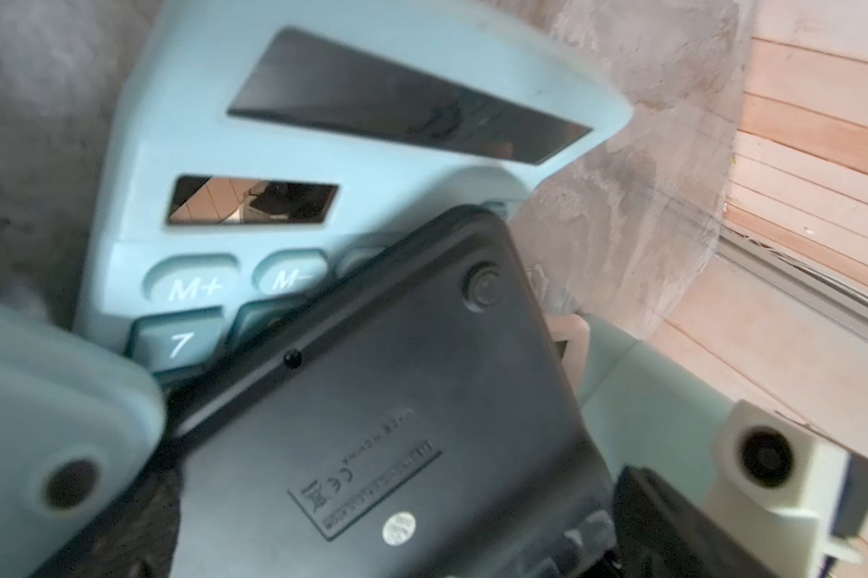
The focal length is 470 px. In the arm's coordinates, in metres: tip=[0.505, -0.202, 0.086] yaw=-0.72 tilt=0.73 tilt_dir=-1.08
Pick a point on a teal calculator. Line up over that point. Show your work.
Teal calculator: at (354, 120)
Where the gripper would land: (362, 443)
Error right in the picture ≈ 0.016 m
Error up in the picture ≈ 0.059 m
Picture right, in the arm's axes = (cos(yaw), sin(yaw)) = (cos(-0.72), sin(-0.72)) = (0.752, -0.659)
Picture up, in the arm's axes = (-sin(yaw), cos(yaw)) = (0.659, 0.752)
Move = error right × picture right + error up × picture up = 0.016 × (0.752, -0.659) + 0.059 × (0.659, 0.752) = (0.051, 0.034) m
Target = tip + move = (0.505, -0.202) + (0.051, 0.034) = (0.556, -0.168) m
Distance to move = √(0.051² + 0.034²) = 0.061 m
Lined up before the move (within 0.02 m)? 0.061 ≥ 0.02, so no
